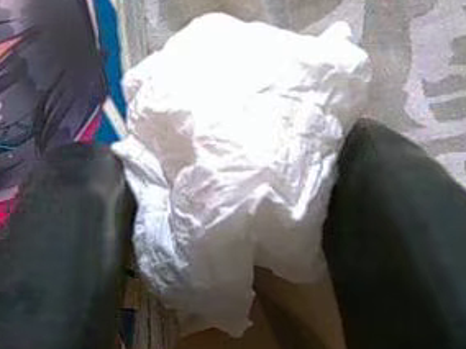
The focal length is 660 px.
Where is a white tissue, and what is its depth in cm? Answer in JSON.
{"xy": [243, 108], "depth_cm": 8.9}
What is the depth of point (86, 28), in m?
0.108
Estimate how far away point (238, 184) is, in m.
0.082
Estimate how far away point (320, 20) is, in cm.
11.0
